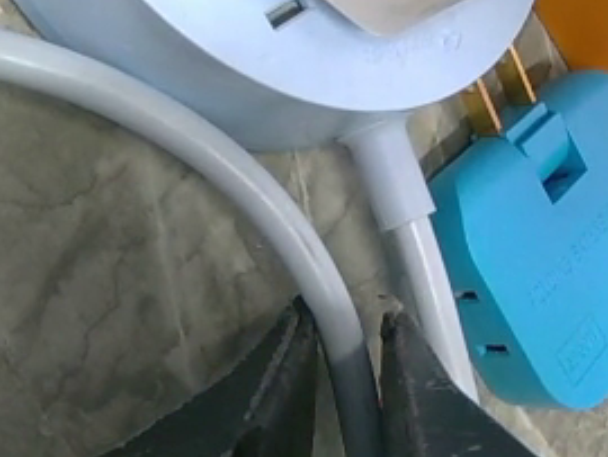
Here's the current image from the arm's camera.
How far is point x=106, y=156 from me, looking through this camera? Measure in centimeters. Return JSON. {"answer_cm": 14.0}
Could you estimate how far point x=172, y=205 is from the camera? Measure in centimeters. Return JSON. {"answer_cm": 14.5}
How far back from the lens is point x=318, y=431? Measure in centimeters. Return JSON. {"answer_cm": 15.4}
